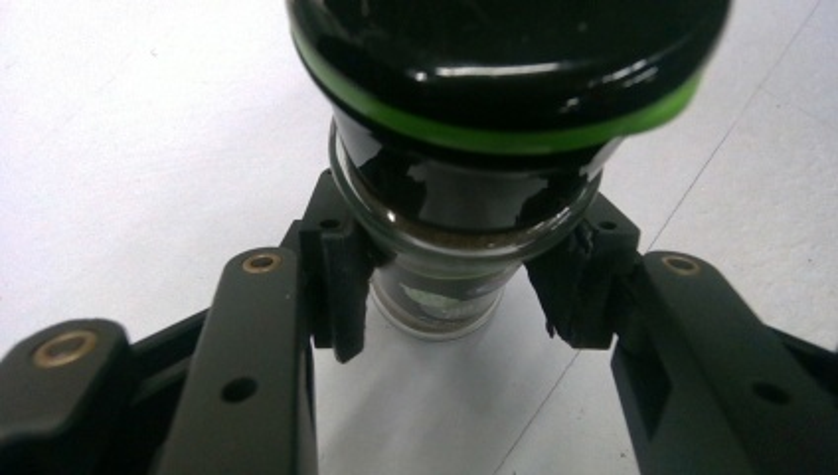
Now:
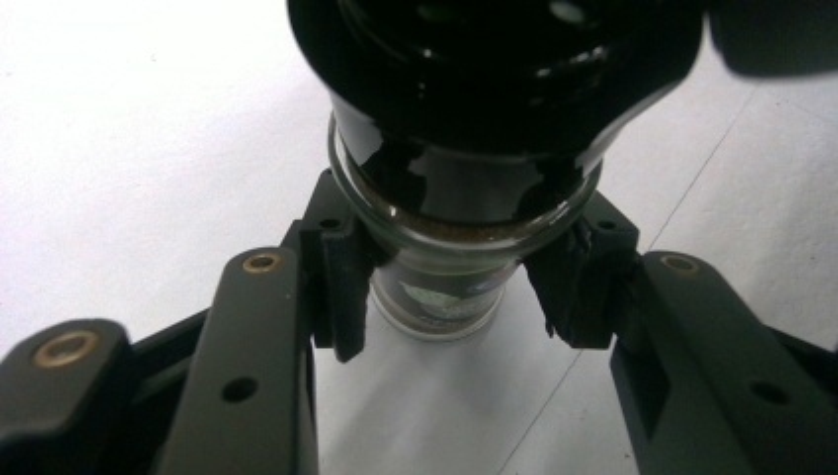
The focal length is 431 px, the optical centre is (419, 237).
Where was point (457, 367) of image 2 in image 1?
[456, 366]
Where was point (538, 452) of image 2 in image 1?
[535, 451]
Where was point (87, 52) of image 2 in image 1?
[87, 46]
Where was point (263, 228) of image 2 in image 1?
[263, 226]
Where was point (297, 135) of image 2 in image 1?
[297, 132]
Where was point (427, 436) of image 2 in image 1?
[425, 434]
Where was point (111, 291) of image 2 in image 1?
[110, 288]
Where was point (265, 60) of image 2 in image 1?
[266, 56]
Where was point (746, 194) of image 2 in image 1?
[745, 196]
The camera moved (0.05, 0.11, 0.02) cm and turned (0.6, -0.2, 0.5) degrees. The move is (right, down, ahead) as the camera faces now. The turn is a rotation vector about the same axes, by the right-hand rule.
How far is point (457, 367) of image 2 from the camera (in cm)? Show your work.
Same point in image 1: (456, 366)
Lens distortion: small
With the camera's turn undone = (456, 366) rotated by (-0.6, 0.2, -0.5) degrees = (459, 371)
Shift in y = 371 − 367 = 4 px, too small to triangulate
Depth by eye ≈ 12.7 cm
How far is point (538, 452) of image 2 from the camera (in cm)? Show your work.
Same point in image 1: (535, 451)
Lens distortion: small
With the camera's turn undone = (535, 451) rotated by (-0.6, 0.2, -0.5) degrees = (539, 456)
Shift in y = 456 − 452 = 4 px, too small to triangulate
Depth by eye ≈ 11.8 cm
